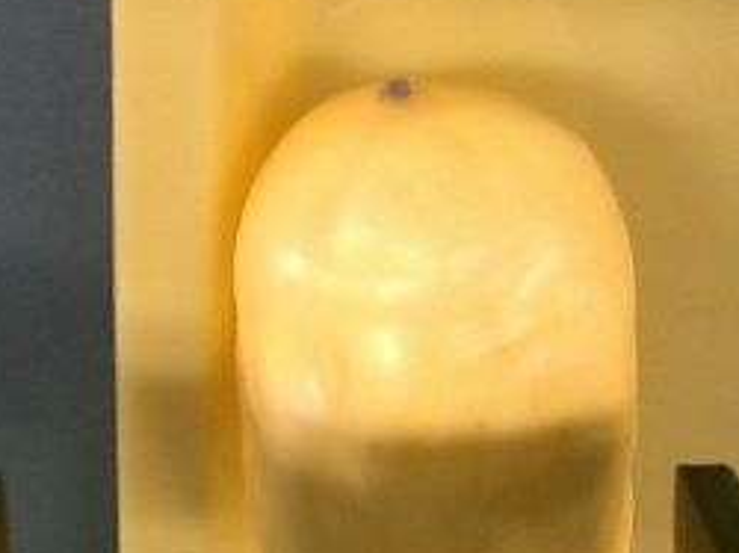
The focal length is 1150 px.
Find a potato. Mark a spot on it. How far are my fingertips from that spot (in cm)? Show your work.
Where the fingertips would meet: at (345, 543), depth: about 16.4 cm
Potato: at (433, 382), depth: about 14.8 cm
Ahead = object depth - fingertip depth = 14.8 - 16.4 = -1.6 cm
Right of the fingertips: about 1.2 cm
Down from the fingertips: about -2.7 cm
Distance = sqrt(ahead^2 + right^2 + down^2) = sqrt((-1.6)^2 + 1.2^2 + (-2.7)^2) = 3.4 cm
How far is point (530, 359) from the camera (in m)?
0.146
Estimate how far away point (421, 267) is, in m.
0.145
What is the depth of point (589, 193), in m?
0.154
